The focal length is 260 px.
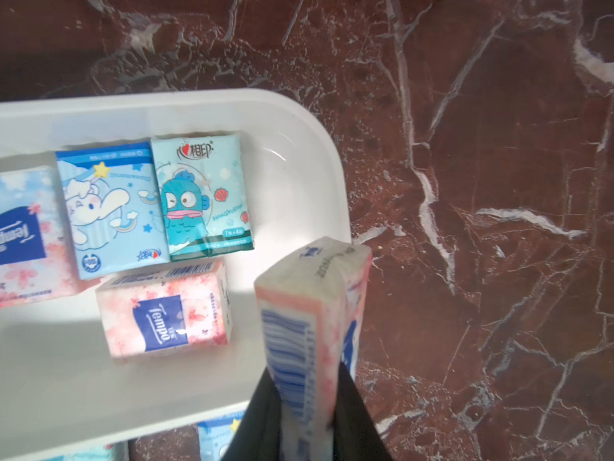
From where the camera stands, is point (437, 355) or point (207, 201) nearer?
point (207, 201)

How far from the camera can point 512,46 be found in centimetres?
23.2

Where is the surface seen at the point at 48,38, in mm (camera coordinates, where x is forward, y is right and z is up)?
(168, -173, 120)

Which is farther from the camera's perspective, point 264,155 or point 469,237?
point 469,237

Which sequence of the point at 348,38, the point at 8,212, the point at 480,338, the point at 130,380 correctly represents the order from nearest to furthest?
the point at 8,212 → the point at 130,380 → the point at 348,38 → the point at 480,338

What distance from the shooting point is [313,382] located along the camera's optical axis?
0.070 m

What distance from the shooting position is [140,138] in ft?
0.510

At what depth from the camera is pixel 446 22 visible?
0.218 metres

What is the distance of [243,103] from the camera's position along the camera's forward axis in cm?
13.8

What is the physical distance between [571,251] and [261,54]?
0.345 metres

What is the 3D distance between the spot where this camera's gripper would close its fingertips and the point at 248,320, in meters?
0.120

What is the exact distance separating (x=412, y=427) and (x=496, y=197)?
0.220 m

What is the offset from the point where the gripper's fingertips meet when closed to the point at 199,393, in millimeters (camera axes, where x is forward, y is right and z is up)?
(66, -67, -46)

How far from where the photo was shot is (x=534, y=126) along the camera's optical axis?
245mm

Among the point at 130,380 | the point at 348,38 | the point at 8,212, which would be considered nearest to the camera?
the point at 8,212

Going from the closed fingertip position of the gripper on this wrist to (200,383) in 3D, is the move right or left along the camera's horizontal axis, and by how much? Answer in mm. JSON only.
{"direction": "left", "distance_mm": 69}

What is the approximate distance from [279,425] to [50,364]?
0.208m

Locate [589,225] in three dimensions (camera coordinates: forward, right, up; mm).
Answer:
(268, 289, 5)

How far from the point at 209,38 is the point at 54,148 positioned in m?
0.122

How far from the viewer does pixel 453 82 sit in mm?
225

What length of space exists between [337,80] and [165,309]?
0.201 metres

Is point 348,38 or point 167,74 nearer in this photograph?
point 167,74

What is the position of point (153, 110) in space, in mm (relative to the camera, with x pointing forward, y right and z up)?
(130, -78, 57)

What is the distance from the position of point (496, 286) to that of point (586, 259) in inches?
4.30

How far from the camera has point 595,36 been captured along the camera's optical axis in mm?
247

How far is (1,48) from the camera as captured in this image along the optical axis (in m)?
0.164

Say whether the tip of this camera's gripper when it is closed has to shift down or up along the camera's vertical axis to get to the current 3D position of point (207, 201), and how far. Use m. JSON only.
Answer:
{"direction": "up", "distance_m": 0.067}
